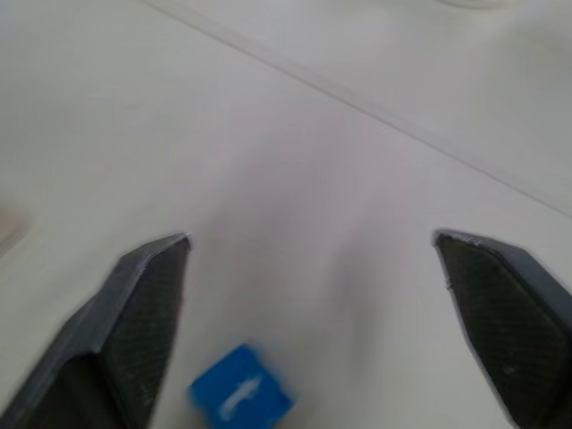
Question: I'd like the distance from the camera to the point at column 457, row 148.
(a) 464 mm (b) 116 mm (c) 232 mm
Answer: c

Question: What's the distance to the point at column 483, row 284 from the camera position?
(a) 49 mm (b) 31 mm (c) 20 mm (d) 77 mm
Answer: d

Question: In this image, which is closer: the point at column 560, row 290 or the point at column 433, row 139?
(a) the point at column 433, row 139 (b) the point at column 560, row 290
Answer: b

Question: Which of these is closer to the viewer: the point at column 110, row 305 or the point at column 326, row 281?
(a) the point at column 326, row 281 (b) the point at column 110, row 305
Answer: b

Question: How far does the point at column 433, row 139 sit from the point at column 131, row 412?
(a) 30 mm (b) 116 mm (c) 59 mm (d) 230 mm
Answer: d

